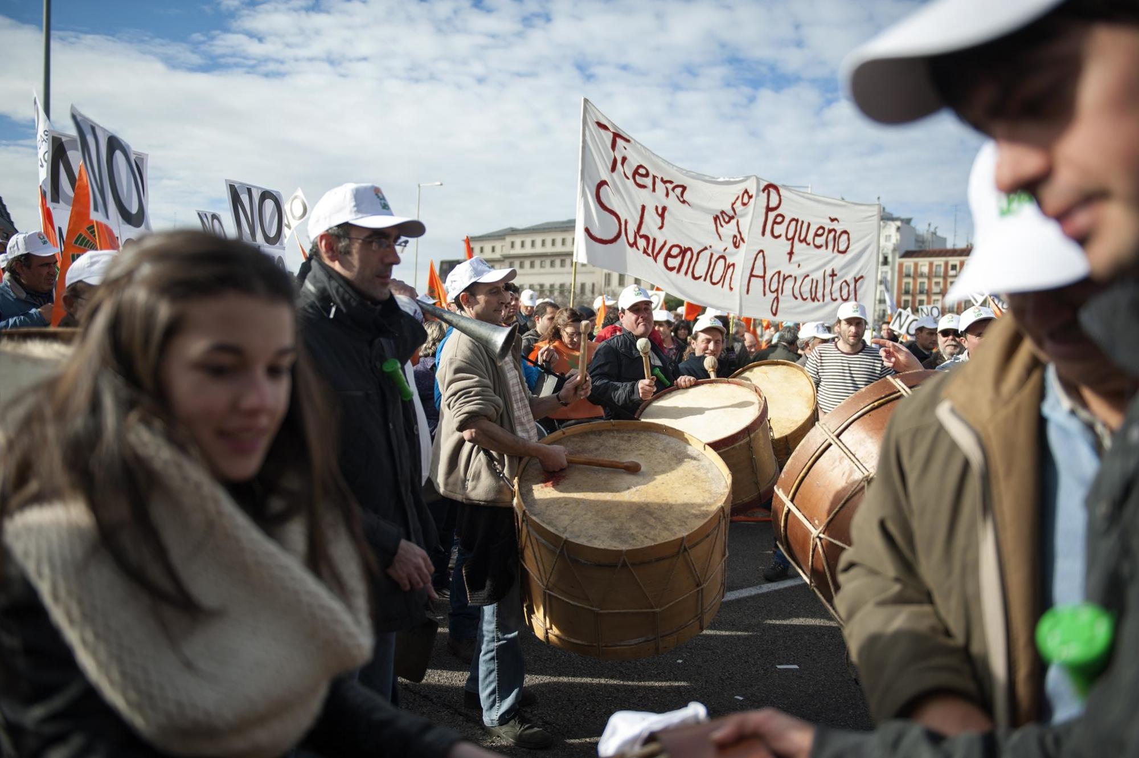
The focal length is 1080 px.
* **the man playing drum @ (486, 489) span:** 5.0 feet
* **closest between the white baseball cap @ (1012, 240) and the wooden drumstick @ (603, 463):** the white baseball cap
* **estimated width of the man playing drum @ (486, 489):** 1.3 feet
